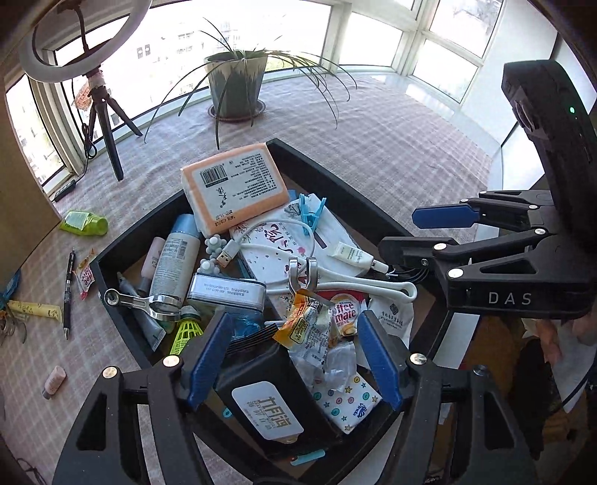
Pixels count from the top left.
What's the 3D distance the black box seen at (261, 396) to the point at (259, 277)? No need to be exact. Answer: 11 cm
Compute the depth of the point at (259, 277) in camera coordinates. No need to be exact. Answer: 23 cm
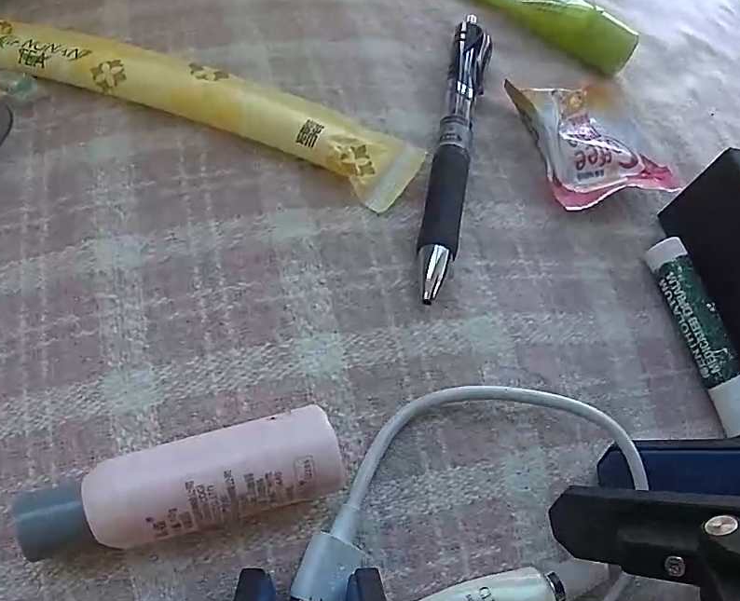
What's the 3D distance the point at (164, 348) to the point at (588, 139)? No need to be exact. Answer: 16 cm
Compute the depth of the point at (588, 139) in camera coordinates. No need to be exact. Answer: 20 cm
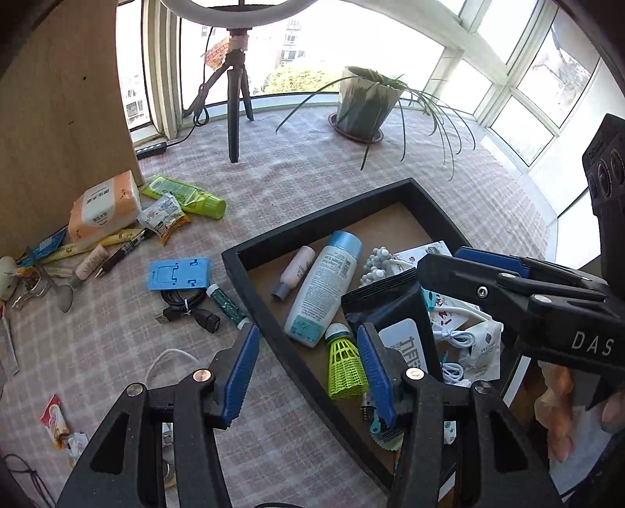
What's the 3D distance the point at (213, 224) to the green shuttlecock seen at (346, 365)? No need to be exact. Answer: 23 cm
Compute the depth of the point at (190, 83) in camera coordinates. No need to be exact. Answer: 32 cm
